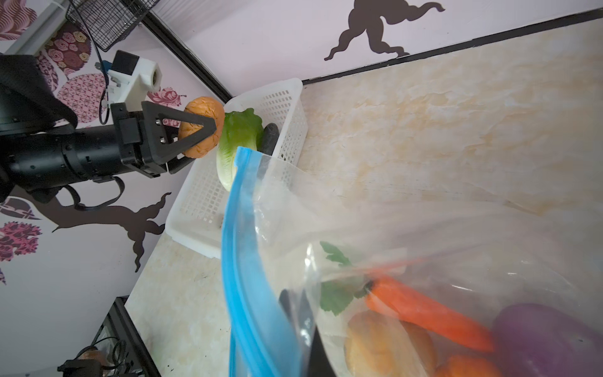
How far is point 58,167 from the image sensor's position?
0.22 metres

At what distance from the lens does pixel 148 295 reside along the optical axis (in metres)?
0.56

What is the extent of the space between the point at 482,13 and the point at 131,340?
3.154ft

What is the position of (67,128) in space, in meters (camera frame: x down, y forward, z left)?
(-0.052, 0.233, 0.249)

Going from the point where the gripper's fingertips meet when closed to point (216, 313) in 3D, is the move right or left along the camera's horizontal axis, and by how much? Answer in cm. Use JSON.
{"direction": "left", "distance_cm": 14.7}

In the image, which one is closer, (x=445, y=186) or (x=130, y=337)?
(x=445, y=186)

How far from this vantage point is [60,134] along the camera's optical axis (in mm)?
229

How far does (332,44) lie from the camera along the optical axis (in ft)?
1.69

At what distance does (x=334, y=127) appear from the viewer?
459mm

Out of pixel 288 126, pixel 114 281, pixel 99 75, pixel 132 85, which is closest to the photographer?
pixel 132 85

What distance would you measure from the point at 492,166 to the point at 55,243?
932 millimetres

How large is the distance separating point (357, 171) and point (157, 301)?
0.57m

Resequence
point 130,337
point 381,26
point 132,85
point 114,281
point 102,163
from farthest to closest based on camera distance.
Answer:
1. point 114,281
2. point 130,337
3. point 381,26
4. point 132,85
5. point 102,163

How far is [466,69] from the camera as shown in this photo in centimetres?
35.1

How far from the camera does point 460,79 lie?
0.35 meters

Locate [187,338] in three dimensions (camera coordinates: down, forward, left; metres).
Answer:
(0.302, 0.426, 0.211)

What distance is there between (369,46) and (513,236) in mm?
427

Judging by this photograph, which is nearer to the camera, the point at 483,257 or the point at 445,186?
the point at 483,257

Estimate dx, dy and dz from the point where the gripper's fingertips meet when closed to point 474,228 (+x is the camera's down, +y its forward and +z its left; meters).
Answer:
(0.006, 0.161, -0.222)

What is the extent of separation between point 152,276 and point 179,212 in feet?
0.85

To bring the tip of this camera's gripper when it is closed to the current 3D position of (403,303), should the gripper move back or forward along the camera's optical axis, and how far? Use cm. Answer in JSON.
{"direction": "forward", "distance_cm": 13.5}

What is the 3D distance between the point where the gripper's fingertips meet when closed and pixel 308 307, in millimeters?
151

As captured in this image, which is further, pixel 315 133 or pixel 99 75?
pixel 99 75

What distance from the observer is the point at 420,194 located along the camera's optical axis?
305mm

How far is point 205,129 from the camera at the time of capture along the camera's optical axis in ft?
0.89

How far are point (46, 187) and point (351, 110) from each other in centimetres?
47.5

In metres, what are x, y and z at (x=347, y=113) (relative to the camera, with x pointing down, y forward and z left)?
(-0.131, 0.455, -0.119)
